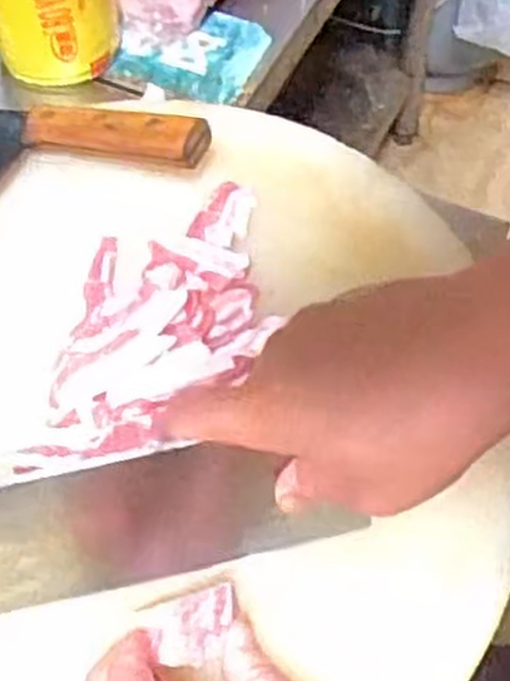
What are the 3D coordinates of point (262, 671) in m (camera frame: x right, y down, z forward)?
(0.004, 0.131, 0.384)

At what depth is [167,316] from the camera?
1.547 feet

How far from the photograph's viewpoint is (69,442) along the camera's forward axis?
17.98 inches

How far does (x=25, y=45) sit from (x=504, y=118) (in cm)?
120.1

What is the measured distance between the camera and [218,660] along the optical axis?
0.394m

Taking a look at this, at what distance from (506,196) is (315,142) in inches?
43.17

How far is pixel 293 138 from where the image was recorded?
558 millimetres

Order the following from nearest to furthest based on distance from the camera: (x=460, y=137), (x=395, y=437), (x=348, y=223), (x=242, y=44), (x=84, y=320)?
1. (x=395, y=437)
2. (x=84, y=320)
3. (x=348, y=223)
4. (x=242, y=44)
5. (x=460, y=137)

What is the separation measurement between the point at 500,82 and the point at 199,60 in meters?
1.174

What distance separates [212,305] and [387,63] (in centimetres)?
116.6

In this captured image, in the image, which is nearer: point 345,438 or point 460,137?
point 345,438

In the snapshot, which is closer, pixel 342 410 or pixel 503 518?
pixel 342 410

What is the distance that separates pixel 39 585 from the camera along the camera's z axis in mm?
385

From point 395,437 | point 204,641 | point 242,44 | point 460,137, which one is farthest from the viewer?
point 460,137

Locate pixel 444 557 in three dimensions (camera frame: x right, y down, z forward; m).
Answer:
(0.090, 0.101, 0.440)

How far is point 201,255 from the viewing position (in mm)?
506

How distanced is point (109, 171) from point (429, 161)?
112.4cm

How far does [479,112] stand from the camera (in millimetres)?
1629

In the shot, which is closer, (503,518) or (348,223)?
(503,518)

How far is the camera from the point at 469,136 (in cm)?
159.9

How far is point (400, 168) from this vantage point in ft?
5.174

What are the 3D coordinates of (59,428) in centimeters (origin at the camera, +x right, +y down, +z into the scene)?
(-9.4, 4.1, 46.1)

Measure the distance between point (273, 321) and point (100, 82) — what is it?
257 mm
